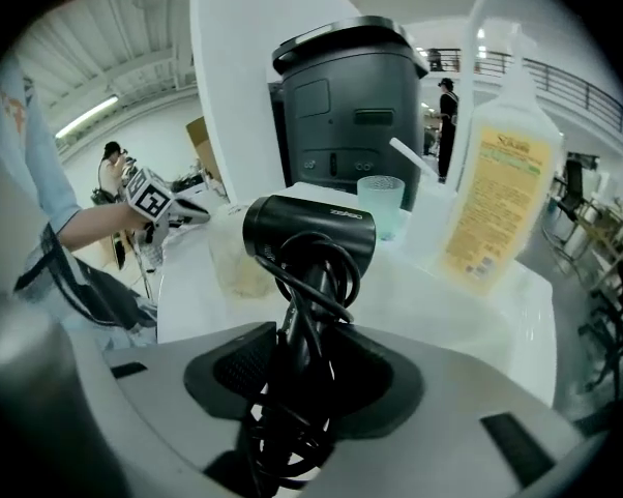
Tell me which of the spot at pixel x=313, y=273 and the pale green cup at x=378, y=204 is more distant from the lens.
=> pale green cup at x=378, y=204
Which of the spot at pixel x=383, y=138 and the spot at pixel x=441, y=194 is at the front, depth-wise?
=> spot at pixel x=441, y=194
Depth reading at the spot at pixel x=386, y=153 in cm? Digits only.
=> 42.9
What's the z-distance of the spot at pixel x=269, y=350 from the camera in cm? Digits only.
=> 9.2
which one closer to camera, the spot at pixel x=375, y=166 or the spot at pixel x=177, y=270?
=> spot at pixel x=177, y=270
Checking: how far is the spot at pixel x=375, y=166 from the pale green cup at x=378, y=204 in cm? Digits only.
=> 32.7
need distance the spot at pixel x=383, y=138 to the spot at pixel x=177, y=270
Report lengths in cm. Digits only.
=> 65.9
